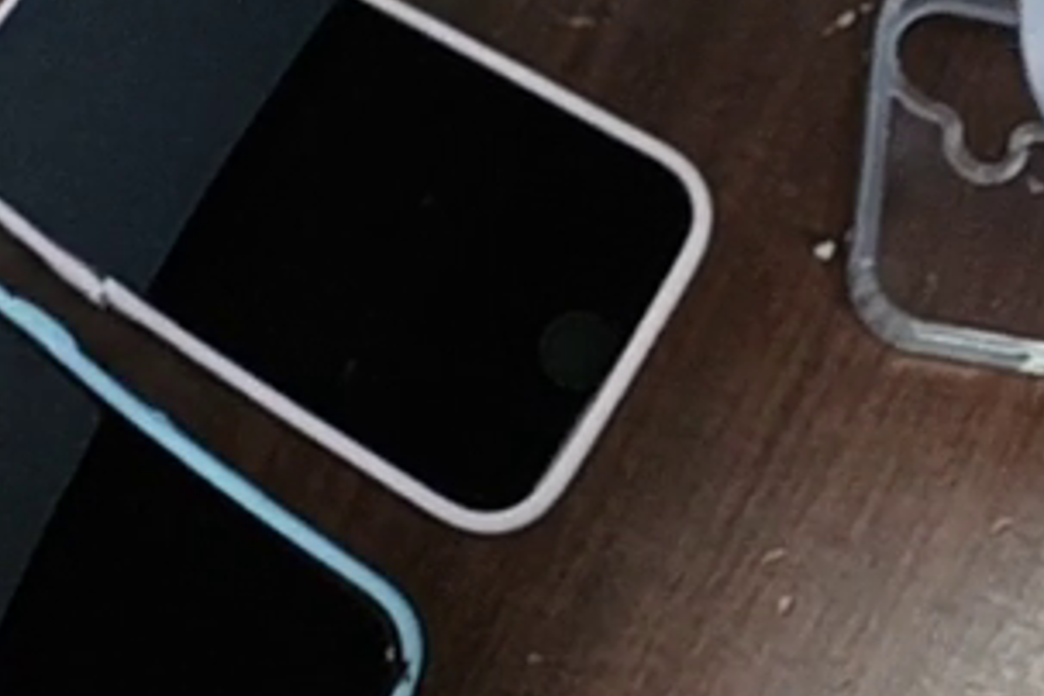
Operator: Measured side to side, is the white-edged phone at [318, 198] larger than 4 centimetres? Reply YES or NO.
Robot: YES
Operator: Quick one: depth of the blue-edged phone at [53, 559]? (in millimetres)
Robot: 184
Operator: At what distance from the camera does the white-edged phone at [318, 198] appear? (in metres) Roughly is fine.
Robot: 0.20
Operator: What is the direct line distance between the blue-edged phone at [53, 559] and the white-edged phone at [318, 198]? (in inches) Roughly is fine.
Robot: 3
